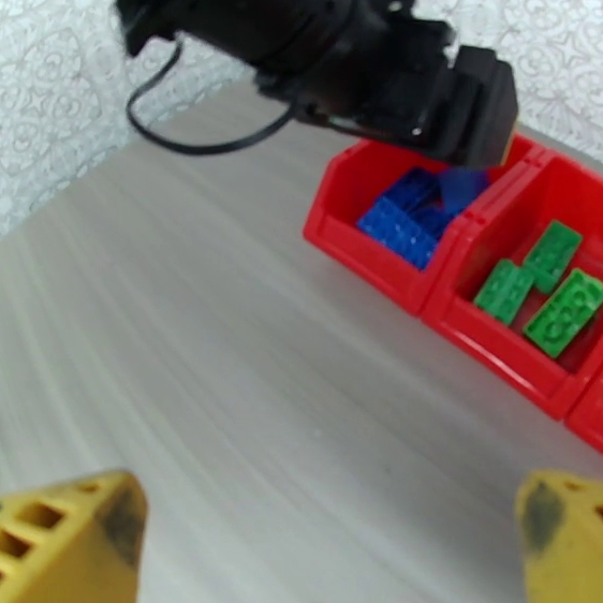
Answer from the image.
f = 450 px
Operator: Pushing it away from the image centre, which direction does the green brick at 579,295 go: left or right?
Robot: right
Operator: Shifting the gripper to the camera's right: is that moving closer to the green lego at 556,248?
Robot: yes
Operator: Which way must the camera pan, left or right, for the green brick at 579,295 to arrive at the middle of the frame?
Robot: right
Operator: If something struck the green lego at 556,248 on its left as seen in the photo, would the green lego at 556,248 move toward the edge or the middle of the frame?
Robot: the edge
